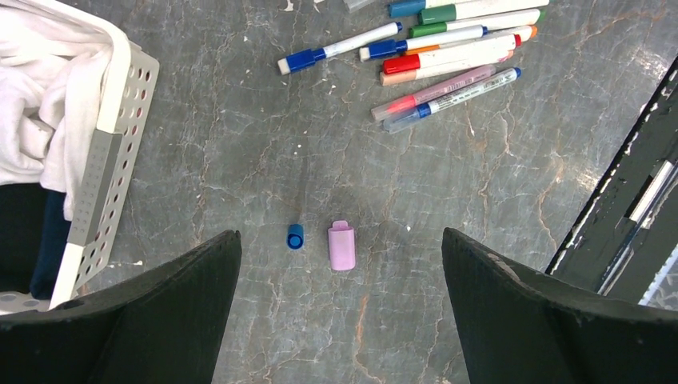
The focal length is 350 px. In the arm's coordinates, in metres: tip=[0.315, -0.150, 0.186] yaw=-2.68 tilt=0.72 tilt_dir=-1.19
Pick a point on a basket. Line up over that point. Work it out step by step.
Basket: at (81, 254)
Spot straight below the gripper: (327, 181)
Error right in the picture ≈ -0.169 m
Error up in the picture ≈ -0.035 m
Picture right, in the arm's axes = (cos(yaw), sin(yaw)) = (cos(-2.68), sin(-2.68)) = (-0.895, -0.445)
Picture up, in the arm's axes = (-sin(yaw), cos(yaw)) = (0.445, -0.895)
Move = error right × picture right + error up × picture up = -0.169 × (-0.895, -0.445) + (-0.035) × (0.445, -0.895) = (0.136, 0.107) m
Goal = tip + move = (0.315, -0.150) + (0.136, 0.107) = (0.451, -0.043) m
Distance to move = √(0.136² + 0.107²) = 0.173 m
Lined up to begin with (within 0.02 m)? 0.173 ≥ 0.02, so no
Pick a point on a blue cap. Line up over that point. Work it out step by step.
Blue cap: at (295, 231)
Spot straight below the gripper: (327, 181)
Error right in the picture ≈ -0.030 m
Error up in the picture ≈ -0.042 m
Picture right, in the arm's axes = (cos(yaw), sin(yaw)) = (cos(-2.68), sin(-2.68)) = (-0.895, -0.445)
Picture up, in the arm's axes = (-sin(yaw), cos(yaw)) = (0.445, -0.895)
Move = error right × picture right + error up × picture up = -0.030 × (-0.895, -0.445) + (-0.042) × (0.445, -0.895) = (0.008, 0.051) m
Goal = tip + move = (0.315, -0.150) + (0.008, 0.051) = (0.323, -0.099) m
Distance to move = √(0.008² + 0.051²) = 0.052 m
Lined up to begin with (within 0.02 m)? 0.052 ≥ 0.02, so no
